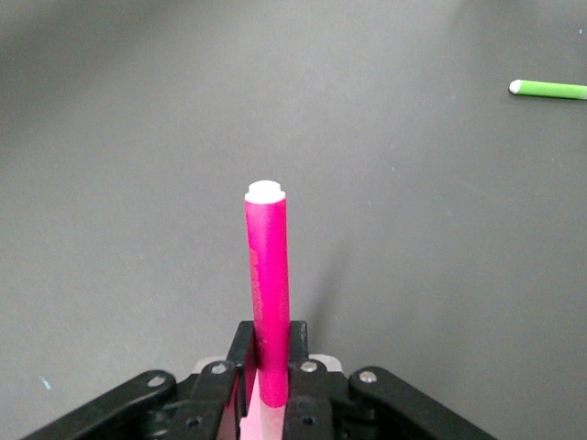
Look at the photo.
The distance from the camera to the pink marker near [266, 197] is 5 in.
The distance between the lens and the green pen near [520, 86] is 17 in.
